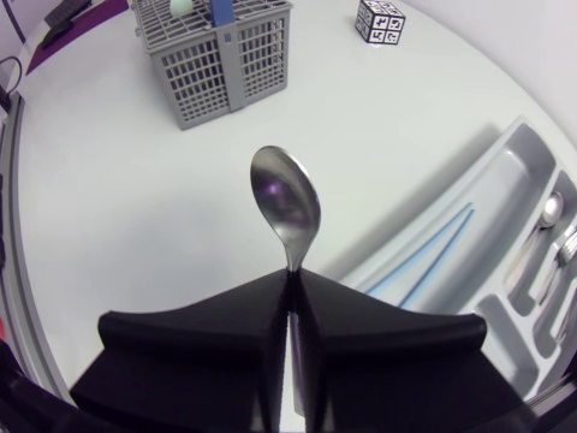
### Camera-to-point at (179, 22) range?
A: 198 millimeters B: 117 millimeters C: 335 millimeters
A

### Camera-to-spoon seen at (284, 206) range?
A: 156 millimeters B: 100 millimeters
B

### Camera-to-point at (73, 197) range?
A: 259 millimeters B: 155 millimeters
A

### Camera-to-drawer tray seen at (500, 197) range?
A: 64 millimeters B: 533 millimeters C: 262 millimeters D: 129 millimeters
C

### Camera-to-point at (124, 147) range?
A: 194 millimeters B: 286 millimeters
B

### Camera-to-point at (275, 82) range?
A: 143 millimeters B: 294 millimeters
B

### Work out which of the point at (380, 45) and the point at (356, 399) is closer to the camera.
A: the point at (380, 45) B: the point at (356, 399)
B

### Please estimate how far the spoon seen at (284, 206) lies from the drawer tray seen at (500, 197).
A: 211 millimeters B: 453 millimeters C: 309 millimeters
C

